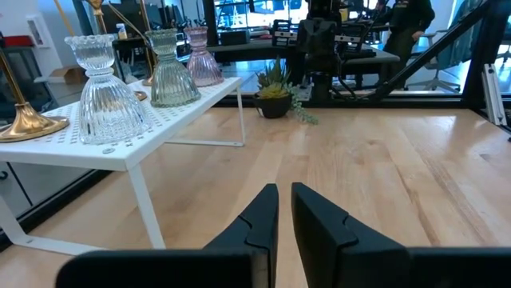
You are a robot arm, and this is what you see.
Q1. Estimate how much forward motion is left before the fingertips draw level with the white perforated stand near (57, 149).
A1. around 12.1 cm

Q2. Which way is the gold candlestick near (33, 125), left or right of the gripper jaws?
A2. left

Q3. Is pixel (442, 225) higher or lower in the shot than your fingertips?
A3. lower

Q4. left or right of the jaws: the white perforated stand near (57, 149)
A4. left

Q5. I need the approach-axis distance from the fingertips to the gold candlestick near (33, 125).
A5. around 16.1 cm

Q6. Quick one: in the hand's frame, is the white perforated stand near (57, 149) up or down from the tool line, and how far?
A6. down by 2.6 cm

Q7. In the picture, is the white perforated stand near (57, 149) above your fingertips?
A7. yes

